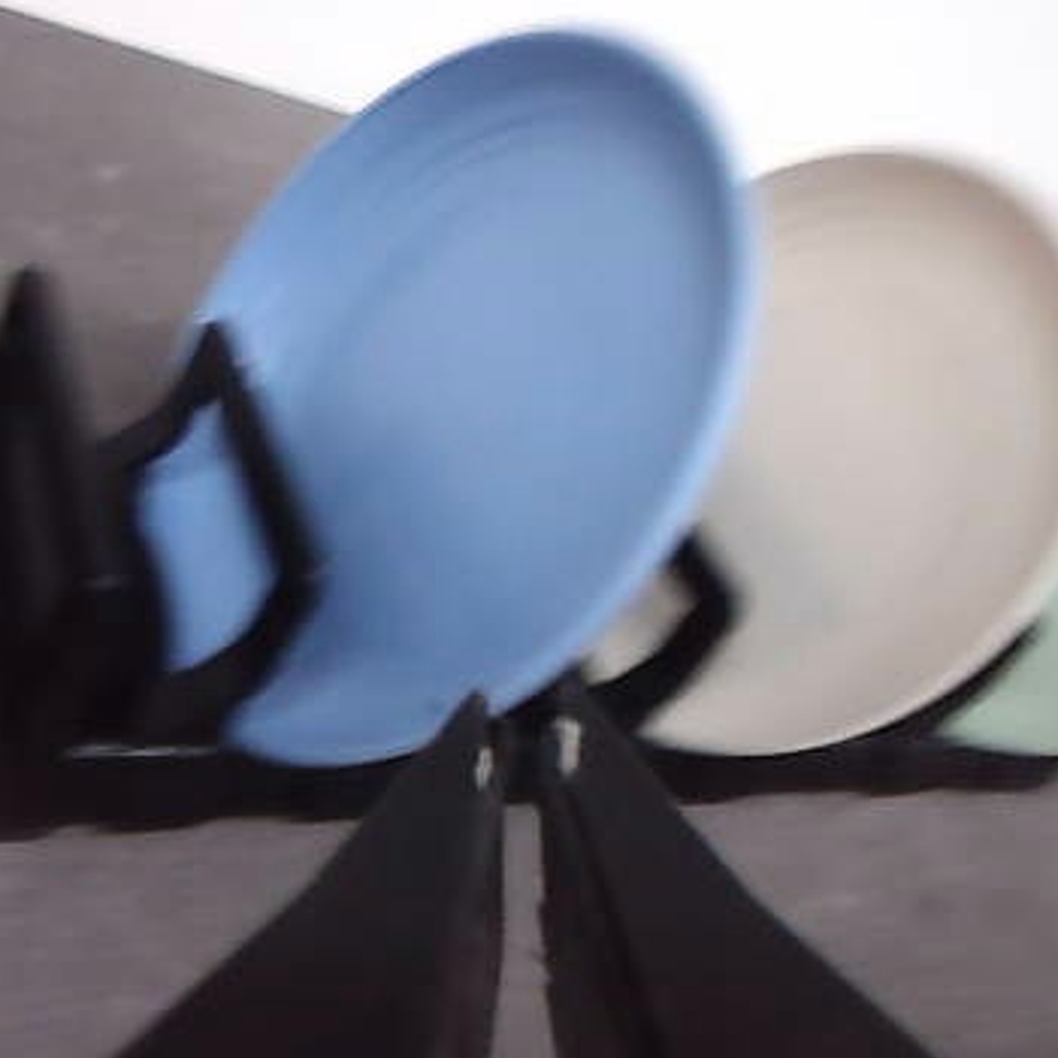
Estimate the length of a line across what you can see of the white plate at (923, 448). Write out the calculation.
Physical size ≈ 18.3 cm
Opposite edges: (848, 735), (966, 167)
Apparent size = √((966 - 848)² + (735 - 167)²) = 580 px
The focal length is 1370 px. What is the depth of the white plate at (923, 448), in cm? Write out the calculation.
Depth = focal length × physical size / apparent size = 1370 × 18.3 / 580 = 43.2 cm
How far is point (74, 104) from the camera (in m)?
0.639
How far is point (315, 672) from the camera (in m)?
0.354
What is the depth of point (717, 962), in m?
0.080
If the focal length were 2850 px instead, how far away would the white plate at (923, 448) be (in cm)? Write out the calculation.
Depth = focal length × physical size / apparent size = 2850 × 18.3 / 580 = 89.9 cm
